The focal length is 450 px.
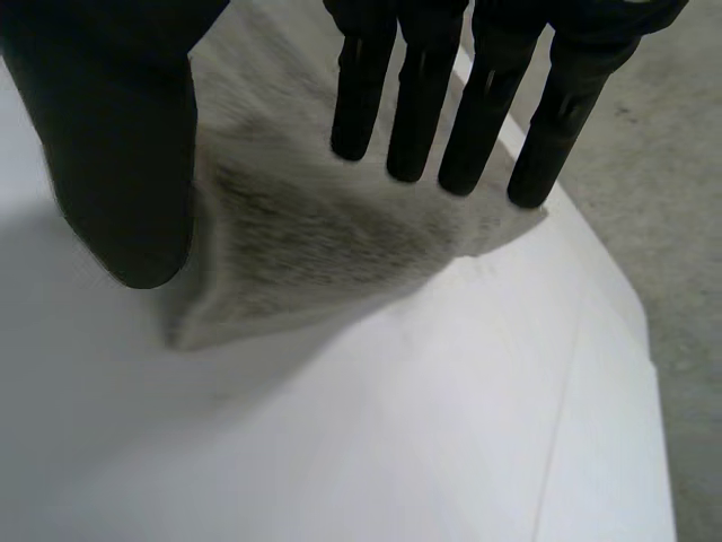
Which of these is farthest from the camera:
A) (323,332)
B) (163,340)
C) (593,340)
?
(593,340)

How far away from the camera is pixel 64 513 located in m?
0.093

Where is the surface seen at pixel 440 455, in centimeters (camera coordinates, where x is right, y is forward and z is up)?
(3.4, 18.1, -7.7)

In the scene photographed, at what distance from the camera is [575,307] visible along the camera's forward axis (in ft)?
1.259

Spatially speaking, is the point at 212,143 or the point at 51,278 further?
the point at 212,143

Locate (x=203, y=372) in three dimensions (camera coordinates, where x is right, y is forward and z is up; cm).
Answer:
(-4.5, 13.0, -3.1)

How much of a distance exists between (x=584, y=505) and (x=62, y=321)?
0.856 feet

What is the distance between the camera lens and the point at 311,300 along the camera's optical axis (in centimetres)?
17.2

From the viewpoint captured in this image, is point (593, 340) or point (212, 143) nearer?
point (212, 143)

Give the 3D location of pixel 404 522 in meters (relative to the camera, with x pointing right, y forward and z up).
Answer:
(0.016, 0.153, -0.088)

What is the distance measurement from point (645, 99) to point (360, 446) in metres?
0.580

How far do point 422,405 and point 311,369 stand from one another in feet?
0.189

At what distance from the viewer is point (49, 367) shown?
0.341 feet

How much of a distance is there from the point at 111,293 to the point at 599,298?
0.460 m

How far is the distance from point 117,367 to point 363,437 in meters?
0.086

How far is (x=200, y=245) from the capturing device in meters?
0.149

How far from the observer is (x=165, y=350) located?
125 mm

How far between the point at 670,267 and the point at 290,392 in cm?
61.9

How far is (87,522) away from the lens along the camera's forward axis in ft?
0.312

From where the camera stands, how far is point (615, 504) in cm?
26.1

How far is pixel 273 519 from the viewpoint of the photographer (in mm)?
123

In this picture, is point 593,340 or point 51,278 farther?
point 593,340

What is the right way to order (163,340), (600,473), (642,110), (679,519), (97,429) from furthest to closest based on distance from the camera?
(679,519) → (642,110) → (600,473) → (163,340) → (97,429)
